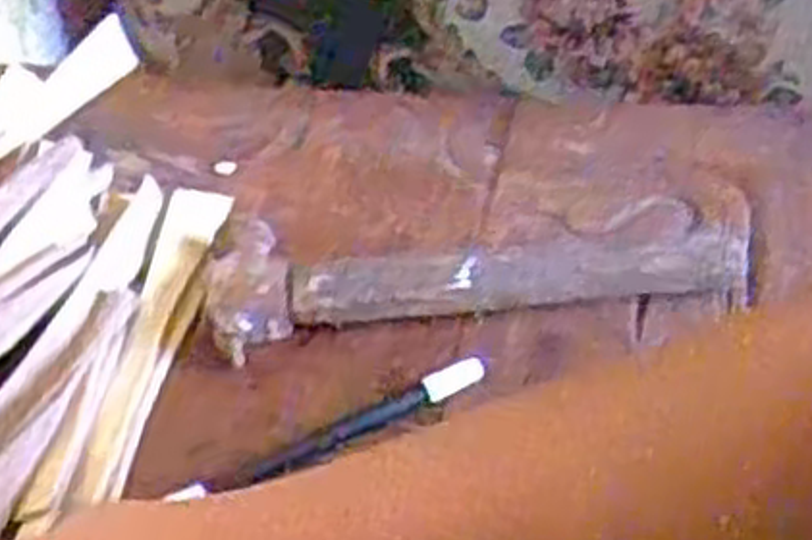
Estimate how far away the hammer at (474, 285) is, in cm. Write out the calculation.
Opposite edges: (203, 315), (741, 238)
True span across the view: about 22.0 cm
Apparent span = sqrt((741 - 203)^2 + (315 - 238)^2) = 543 px
Focal length: about 1380 px
Depth = focal length * true span / apparent span = 1380 * 22.0 / 543 = 55.9 cm
